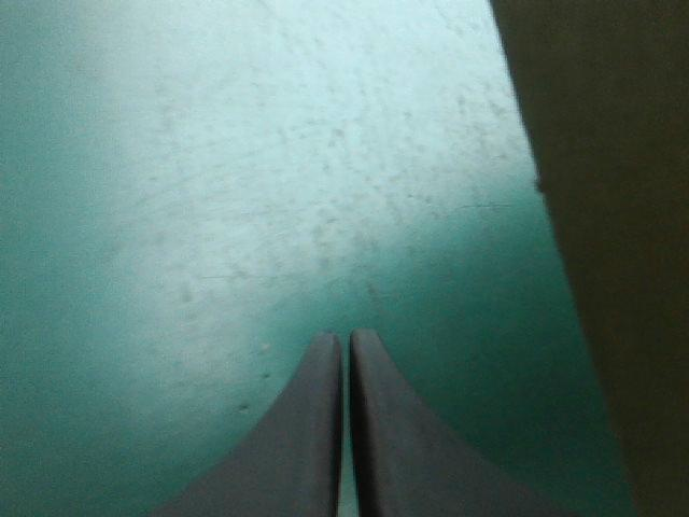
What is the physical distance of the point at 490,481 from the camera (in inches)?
2.53

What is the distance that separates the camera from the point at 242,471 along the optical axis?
0.07 m

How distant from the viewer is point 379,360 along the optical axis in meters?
0.10

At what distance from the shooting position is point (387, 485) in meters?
0.06

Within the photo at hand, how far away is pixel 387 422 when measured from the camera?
0.262ft

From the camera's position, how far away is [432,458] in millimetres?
70

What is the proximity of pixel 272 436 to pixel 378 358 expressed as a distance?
3.0 cm

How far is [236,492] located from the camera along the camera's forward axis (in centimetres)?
6.3

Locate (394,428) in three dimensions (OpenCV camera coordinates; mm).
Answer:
(8, 29, 78)

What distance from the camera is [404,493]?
0.06m

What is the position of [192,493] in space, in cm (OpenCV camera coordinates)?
(-1.7, 3.1, 6.3)

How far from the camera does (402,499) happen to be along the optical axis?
0.06 m

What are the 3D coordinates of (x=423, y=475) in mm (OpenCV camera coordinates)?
(10, 30, 66)
